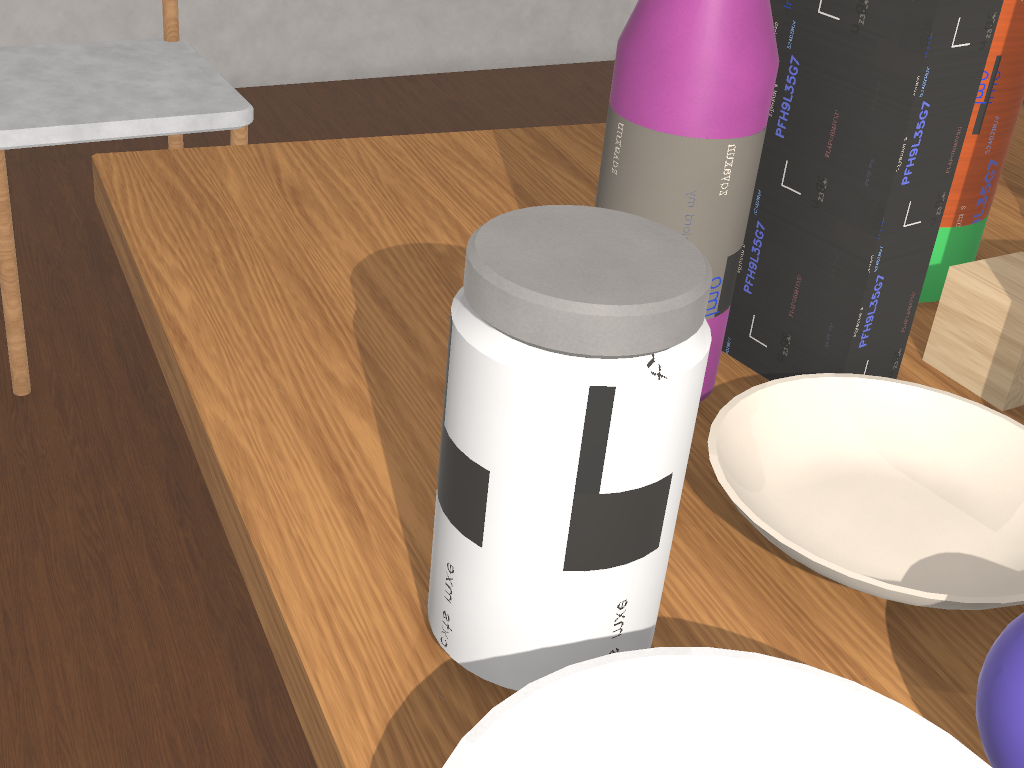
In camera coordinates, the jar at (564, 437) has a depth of 13 in.
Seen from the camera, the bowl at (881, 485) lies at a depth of 19 in.
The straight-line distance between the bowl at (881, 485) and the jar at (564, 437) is 8 in.
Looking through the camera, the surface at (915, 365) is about 23 in away.
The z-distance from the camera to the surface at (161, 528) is 75 in.
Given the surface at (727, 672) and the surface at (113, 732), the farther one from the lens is the surface at (113, 732).
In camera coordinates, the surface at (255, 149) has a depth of 29 in.
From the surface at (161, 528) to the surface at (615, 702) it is 65 in.
